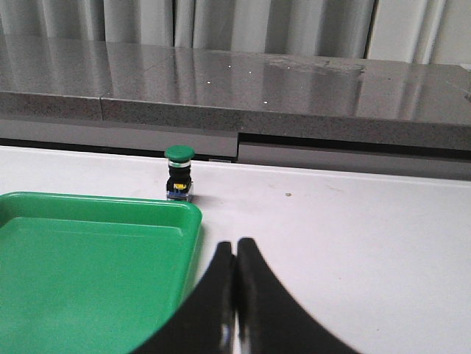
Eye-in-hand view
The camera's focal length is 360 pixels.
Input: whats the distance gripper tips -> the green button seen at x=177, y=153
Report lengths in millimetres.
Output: 349 millimetres
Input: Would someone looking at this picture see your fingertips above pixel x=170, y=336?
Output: yes
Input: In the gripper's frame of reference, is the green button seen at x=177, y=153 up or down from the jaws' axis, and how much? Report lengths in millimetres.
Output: down 69 millimetres
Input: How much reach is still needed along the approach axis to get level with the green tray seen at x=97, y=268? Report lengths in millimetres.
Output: 218 millimetres
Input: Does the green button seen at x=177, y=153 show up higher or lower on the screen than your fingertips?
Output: higher
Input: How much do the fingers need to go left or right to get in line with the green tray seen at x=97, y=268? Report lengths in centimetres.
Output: left 14 centimetres
